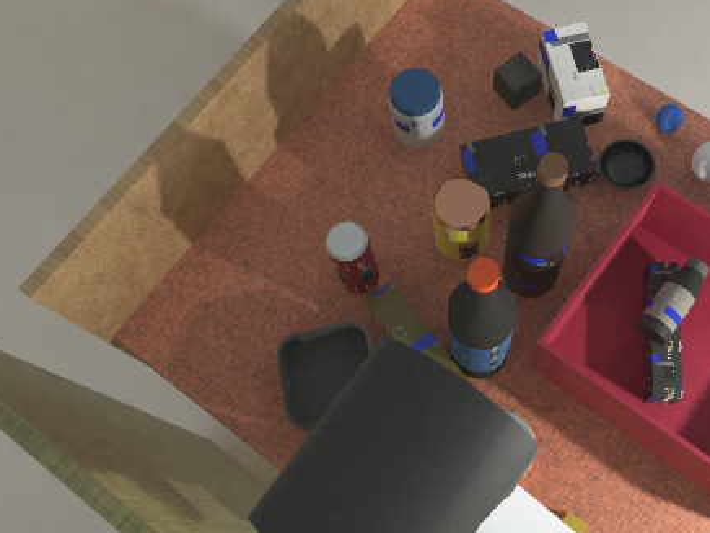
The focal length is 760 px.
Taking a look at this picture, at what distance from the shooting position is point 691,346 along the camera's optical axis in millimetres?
954

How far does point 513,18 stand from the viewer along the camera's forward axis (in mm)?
1173

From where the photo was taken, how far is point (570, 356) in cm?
97.2

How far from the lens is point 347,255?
36.46 inches

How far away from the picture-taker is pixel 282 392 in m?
0.972

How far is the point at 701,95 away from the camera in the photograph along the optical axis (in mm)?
1777

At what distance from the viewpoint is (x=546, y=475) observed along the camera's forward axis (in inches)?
36.47

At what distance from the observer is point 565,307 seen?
2.881 feet

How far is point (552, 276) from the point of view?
95.1 centimetres

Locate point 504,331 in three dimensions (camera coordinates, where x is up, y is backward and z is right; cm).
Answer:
(-7.1, -80.7, 16.2)
